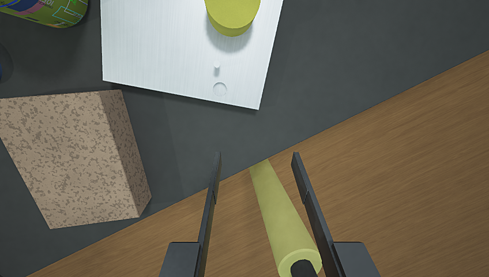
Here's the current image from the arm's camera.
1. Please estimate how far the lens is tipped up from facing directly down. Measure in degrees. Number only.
20
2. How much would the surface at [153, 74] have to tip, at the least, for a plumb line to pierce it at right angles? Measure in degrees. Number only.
0
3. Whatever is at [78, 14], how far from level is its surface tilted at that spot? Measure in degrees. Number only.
90
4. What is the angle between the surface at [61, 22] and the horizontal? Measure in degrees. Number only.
90
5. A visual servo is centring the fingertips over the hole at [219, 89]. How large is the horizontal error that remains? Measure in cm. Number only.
5
